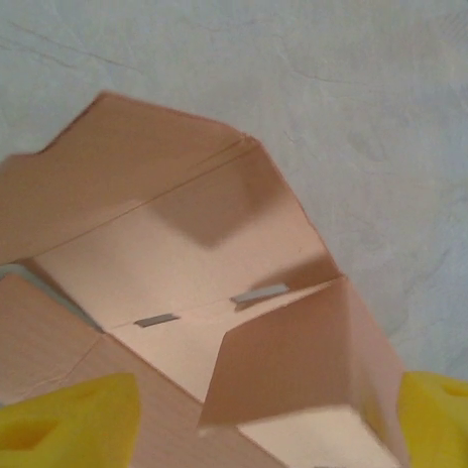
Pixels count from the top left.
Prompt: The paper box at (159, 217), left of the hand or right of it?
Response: Left

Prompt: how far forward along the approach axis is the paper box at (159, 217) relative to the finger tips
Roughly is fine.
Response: Approx. 0.03 meters

